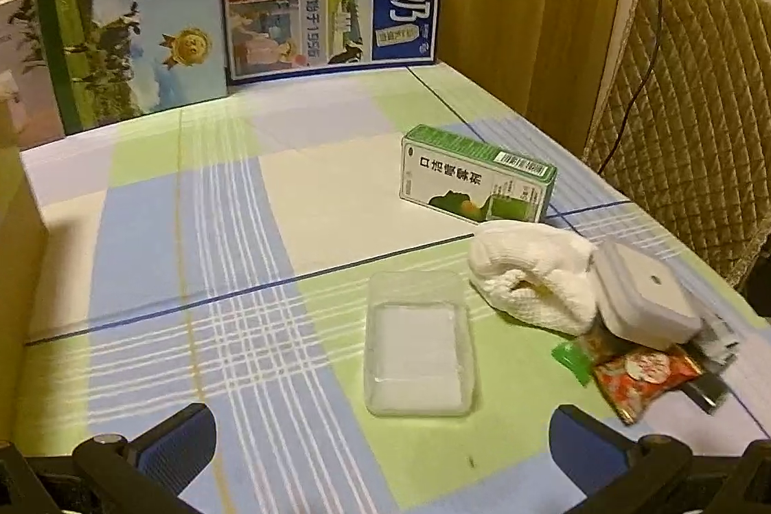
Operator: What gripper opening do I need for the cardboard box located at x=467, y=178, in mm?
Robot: 61 mm
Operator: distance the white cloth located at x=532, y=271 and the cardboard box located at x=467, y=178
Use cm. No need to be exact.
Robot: 11 cm
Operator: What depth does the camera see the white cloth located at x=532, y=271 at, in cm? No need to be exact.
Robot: 29 cm
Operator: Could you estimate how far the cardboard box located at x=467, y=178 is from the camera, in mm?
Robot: 372 mm
